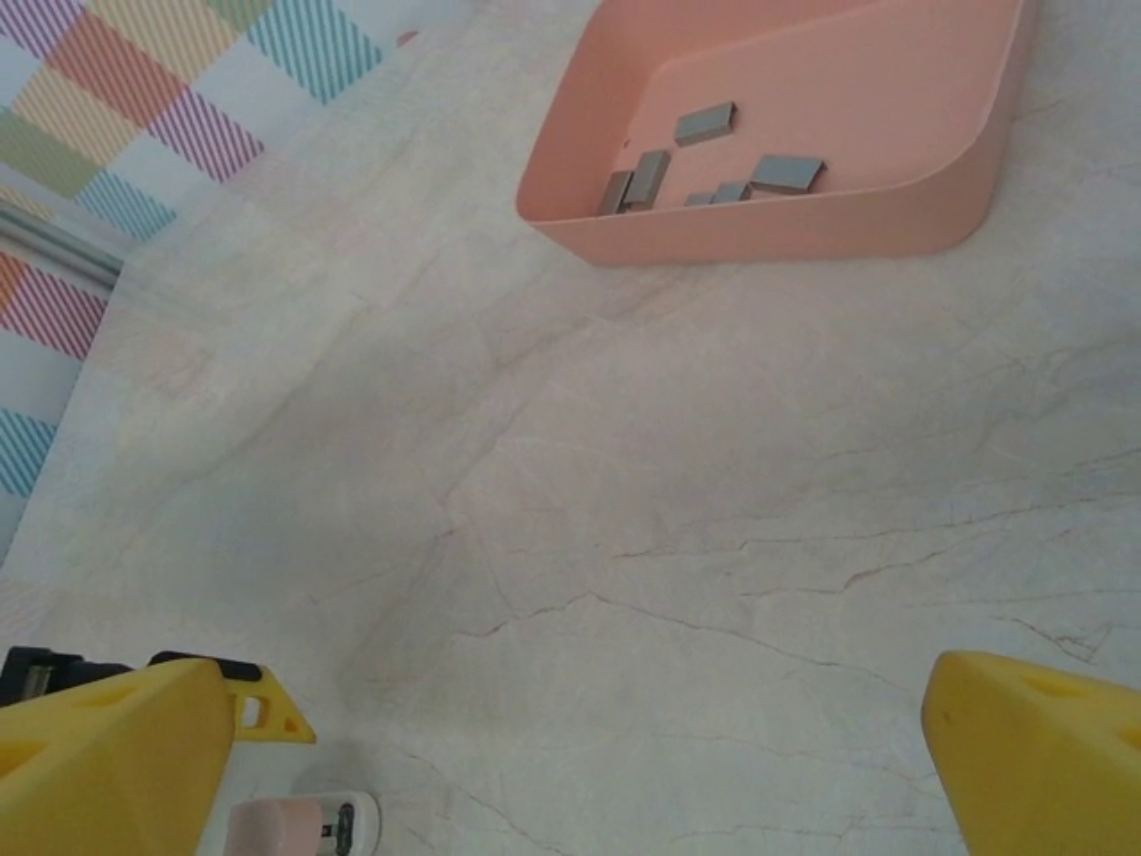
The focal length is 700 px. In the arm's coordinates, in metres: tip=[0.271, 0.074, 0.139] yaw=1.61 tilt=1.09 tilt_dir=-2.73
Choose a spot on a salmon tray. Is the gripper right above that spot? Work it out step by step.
Salmon tray: at (787, 223)
Going straight down, the gripper lands at: (853, 757)
Gap right in the picture ~ 0.020 m (measured in the arm's xy plane; from this camera angle, the point appears left of the landing spot)
Gap up in the picture ~ 0.156 m
Picture right, in the arm's axes = (cos(yaw), sin(yaw)) = (cos(1.61), sin(1.61)) = (-0.039, 0.999)
Picture up, in the arm's axes = (-sin(yaw), cos(yaw)) = (-0.999, -0.039)
Move = gap right * picture right + gap up * picture up = 0.020 * (-0.039, 0.999) + 0.156 * (-0.999, -0.039) = (-0.157, 0.014) m
Goal = tip + move = (0.271, 0.074) + (-0.157, 0.014) = (0.114, 0.088) m
Length of the move = sqrt((-0.157)**2 + 0.014**2) = 0.158 m
Lined up (within 0.02 m)? 0.158 >= 0.02, so no
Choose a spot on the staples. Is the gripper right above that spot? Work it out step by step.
Staples: at (787, 172)
Going straight down, the gripper lands at: (853, 757)
Gap right in the picture ~ 0.020 m (measured in the arm's xy plane; from this camera angle, the point appears left of the landing spot)
Gap up in the picture ~ 0.202 m
Picture right, in the arm's axes = (cos(yaw), sin(yaw)) = (cos(1.61), sin(1.61)) = (-0.039, 0.999)
Picture up, in the arm's axes = (-sin(yaw), cos(yaw)) = (-0.999, -0.039)
Move = gap right * picture right + gap up * picture up = 0.020 * (-0.039, 0.999) + 0.202 * (-0.999, -0.039) = (-0.203, 0.012) m
Goal = tip + move = (0.271, 0.074) + (-0.203, 0.012) = (0.068, 0.086) m
Length of the move = sqrt((-0.203)**2 + 0.012**2) = 0.203 m
Lined up (within 0.02 m)? 0.203 >= 0.02, so no
